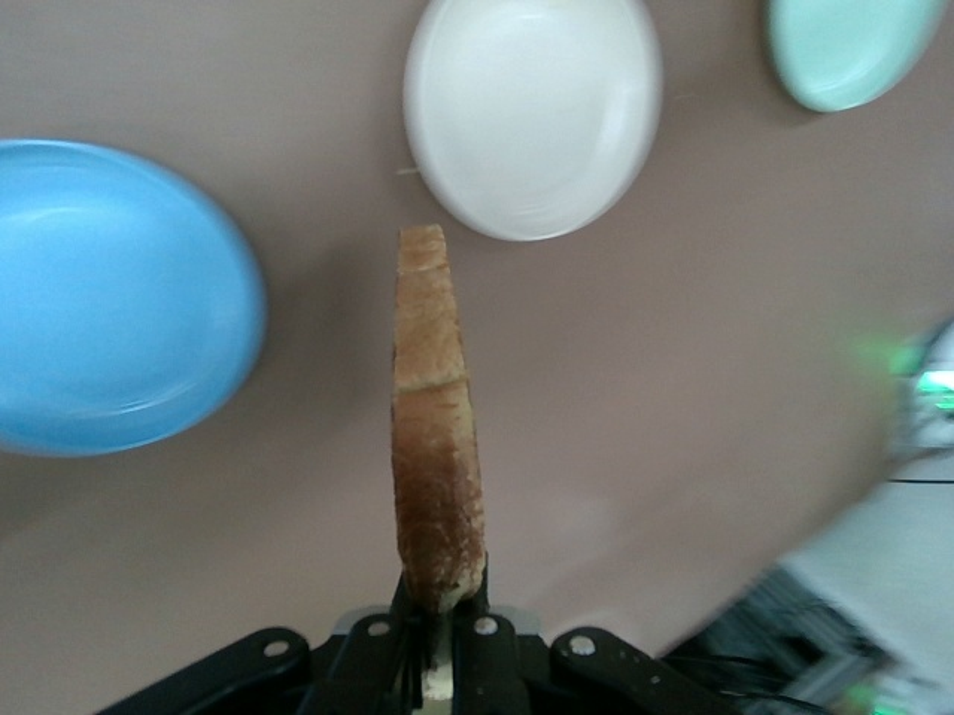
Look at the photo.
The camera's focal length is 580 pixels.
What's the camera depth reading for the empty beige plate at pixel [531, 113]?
Approx. 44.1cm.
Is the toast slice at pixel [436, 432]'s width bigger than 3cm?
No.
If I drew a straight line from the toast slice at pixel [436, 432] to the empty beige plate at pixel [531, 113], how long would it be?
Approx. 39.0cm.
